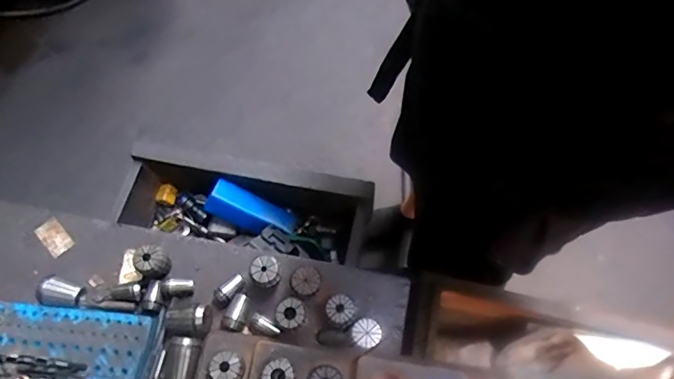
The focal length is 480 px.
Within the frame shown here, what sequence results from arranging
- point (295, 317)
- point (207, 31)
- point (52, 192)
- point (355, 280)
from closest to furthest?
point (295, 317)
point (355, 280)
point (52, 192)
point (207, 31)

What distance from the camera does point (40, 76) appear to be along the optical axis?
1425mm

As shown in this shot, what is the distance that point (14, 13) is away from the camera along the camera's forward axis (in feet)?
5.18

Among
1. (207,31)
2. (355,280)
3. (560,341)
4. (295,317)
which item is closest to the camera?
(295,317)

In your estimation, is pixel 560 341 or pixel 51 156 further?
pixel 51 156

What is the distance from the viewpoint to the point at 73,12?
5.045 feet

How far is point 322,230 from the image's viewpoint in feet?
2.17

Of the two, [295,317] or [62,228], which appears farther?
[62,228]

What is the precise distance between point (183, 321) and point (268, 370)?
0.389 ft

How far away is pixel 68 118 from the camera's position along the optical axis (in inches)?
57.52

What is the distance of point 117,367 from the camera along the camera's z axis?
17.79 inches

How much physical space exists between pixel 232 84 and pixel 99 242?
1170mm

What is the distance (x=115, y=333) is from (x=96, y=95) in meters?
1.19

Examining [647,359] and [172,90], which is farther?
[172,90]

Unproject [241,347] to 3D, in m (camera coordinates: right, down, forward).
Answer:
(-0.090, 0.148, 0.448)

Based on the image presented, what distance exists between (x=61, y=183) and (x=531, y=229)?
1.43 m

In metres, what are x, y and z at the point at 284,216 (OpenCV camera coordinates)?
(-0.070, 0.036, 0.637)

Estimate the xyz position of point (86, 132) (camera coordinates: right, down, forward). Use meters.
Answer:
(-0.783, -0.177, 1.496)

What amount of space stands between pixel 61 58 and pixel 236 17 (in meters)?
0.57

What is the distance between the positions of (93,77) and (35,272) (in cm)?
112.6

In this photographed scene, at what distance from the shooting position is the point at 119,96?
1.48m

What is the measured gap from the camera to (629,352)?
0.59 m

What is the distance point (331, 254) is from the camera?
25.07 inches
